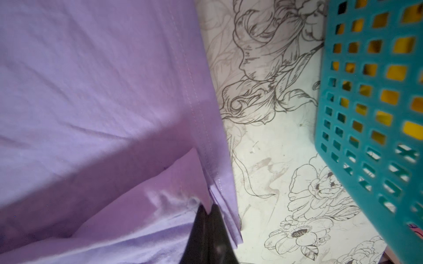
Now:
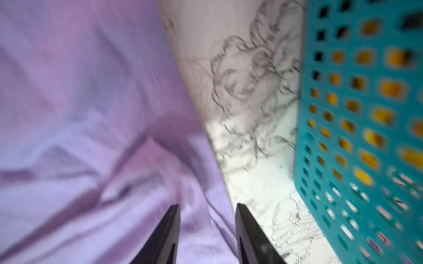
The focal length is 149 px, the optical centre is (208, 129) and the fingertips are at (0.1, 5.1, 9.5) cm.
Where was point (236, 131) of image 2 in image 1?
[255, 79]
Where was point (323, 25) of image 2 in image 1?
out of view
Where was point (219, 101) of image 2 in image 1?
[240, 43]
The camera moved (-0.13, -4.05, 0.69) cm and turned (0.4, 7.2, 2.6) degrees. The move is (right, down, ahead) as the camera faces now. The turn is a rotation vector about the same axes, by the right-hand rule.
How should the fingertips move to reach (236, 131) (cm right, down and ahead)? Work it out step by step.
Match in image 1: (255, 79)
Lens distortion: small
With the camera's turn undone = (255, 79) rotated by (-0.4, -7.2, -2.6) degrees = (233, 80)
Shift in y = 80 - 131 = -51 px
Pixels from centre = 80 - 129 = -49 px
Depth = (focal length * move down - pixels from centre * move ahead) / shift = (149 * (-4.05) - (-49) * 0.69) / (-51) = (-603.45 - (-33.81)) / (-51) = -569.64 / (-51) = 11.2 cm
Right of the camera = (x - centre x) * depth / focal length = (236 - 208) * 11.2 / 149 = 2.1 cm
Down from the camera = (y - centre y) * depth / focal length = (131 - 129) * 11.2 / 149 = 0.2 cm
Offset = (right, down, depth) - fingertips = (2.1, 0.2, 11.2) - (0.1, 5.1, 9.5) = (2.0, -4.9, 1.7) cm
Between the fingers? no
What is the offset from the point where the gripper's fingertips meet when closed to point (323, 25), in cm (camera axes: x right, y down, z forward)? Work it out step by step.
Match in image 1: out of view, so can't triangulate
Depth ≈ 8.4 cm
Right of the camera ≈ 6.5 cm
Down from the camera ≈ -5.5 cm
Offset = (right, down, depth) - fingertips = (6.5, -5.5, 8.4) - (0.1, 5.1, 9.5) = (6.4, -10.6, -1.1) cm
Between the fingers? no
